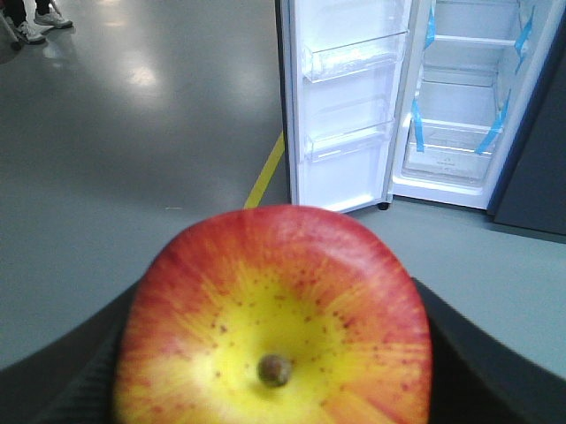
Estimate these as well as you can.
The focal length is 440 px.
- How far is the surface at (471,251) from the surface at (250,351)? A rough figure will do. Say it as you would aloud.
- One hundred sixty-one centimetres.
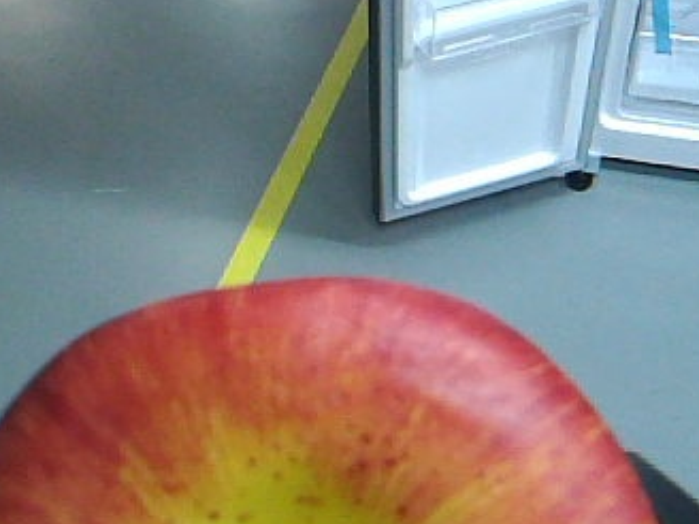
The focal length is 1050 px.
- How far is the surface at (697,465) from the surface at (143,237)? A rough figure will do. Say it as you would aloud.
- Ninety-seven centimetres.
